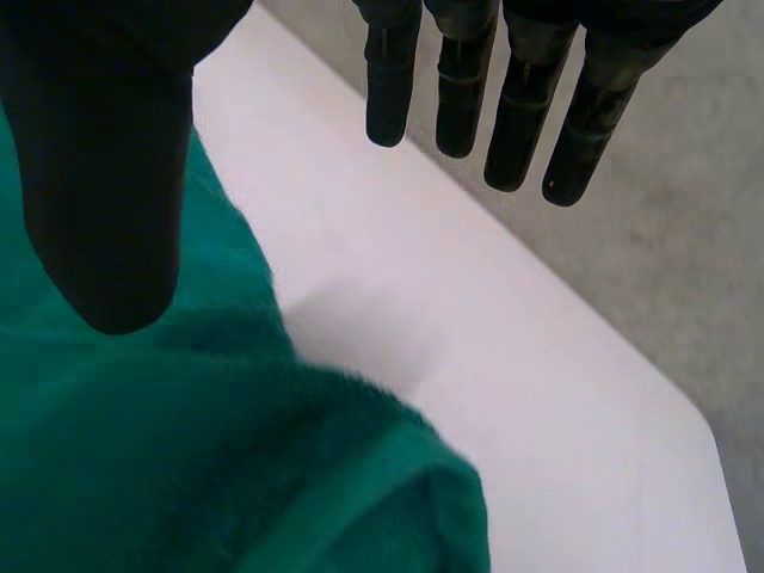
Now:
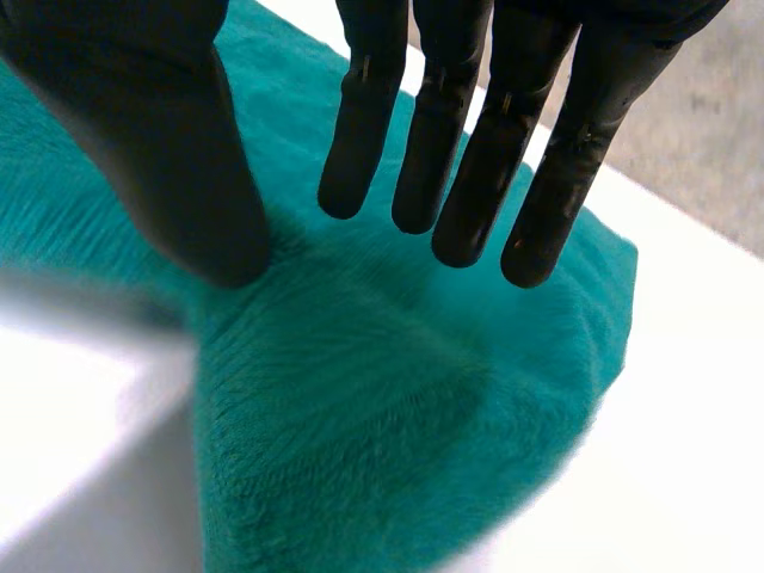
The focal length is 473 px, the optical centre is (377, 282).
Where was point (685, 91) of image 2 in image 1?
[626, 226]
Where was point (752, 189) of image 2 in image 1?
[672, 320]
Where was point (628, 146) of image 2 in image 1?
[577, 261]
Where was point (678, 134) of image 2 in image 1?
[617, 260]
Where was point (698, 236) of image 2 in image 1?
[622, 354]
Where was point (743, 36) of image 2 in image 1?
[676, 193]
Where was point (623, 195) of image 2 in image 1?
[563, 306]
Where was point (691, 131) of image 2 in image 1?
[628, 261]
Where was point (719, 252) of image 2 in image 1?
[636, 372]
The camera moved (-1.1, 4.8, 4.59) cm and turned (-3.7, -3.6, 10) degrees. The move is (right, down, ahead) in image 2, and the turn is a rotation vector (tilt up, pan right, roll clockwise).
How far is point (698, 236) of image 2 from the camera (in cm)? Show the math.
Same point in image 1: (622, 354)
Lens distortion: small
Corrected for the turn = (622, 354) rotated by (3.7, 3.6, -10) degrees = (666, 278)
Shift in y = 278 - 236 = 42 px
Pixels from centre = 278 - 282 = -4 px
Depth = (focal length * move down - pixels from centre * move ahead) / shift = (473 * 4.8 - (-4) * 4.59) / 42 = (2270.4 - (-18.36)) / 42 = 2288.76 / 42 = 54.5 cm
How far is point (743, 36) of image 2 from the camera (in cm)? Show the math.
Same point in image 1: (676, 193)
Lens distortion: small
Corrected for the turn = (676, 193) rotated by (3.7, 3.6, -10) degrees = (701, 100)
Shift in y = 100 - 36 = 64 px
Pixels from centre = 100 - 282 = -182 px
Depth = (focal length * move down - pixels from centre * move ahead) / shift = (473 * 4.8 - (-182) * 4.59) / 64 = (2270.4 - (-835.38)) / 64 = 3105.78 / 64 = 48.5 cm
